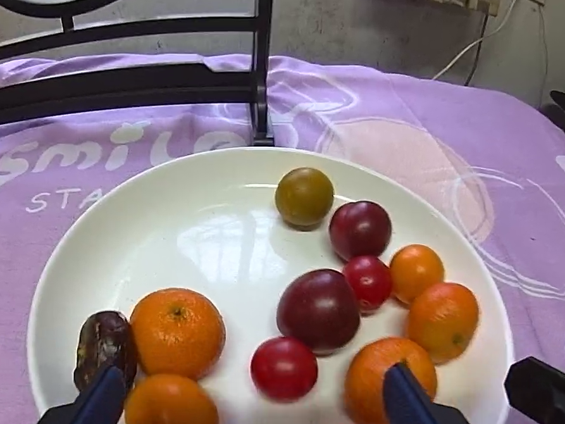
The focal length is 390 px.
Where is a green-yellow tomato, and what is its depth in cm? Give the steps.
Location: (304, 198)
Edges: (289, 226), (318, 169)
Size in pixels = sqrt((318 - 289)**2 + (226 - 169)**2) = 64 px
Real size ~ 4.2 cm
Depth = focal length * real size / size in pixels = 390 * 4.2 / 64 = 25.6 cm
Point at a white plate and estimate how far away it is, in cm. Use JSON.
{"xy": [157, 230], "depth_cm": 24.6}
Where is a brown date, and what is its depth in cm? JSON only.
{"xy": [104, 348], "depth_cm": 15.3}
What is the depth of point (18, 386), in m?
0.179
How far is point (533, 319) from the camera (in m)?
0.219
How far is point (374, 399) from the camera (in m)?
0.157
